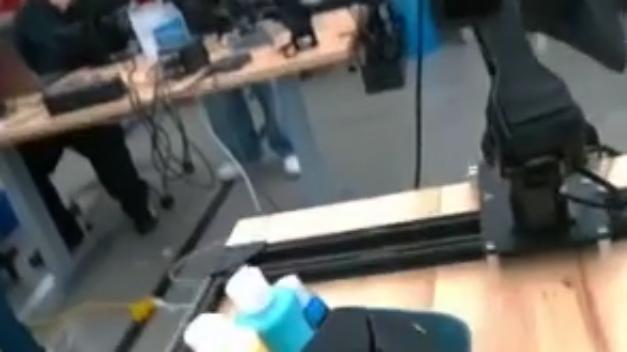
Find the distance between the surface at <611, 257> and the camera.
66.5cm
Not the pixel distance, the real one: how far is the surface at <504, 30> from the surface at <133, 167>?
251.5cm
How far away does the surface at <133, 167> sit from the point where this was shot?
299.3cm
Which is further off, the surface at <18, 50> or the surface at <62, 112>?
the surface at <18, 50>
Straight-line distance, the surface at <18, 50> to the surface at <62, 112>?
65.1cm
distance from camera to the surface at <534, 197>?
69.5cm
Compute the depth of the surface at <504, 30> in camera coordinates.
67.2cm
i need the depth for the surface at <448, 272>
71.9cm
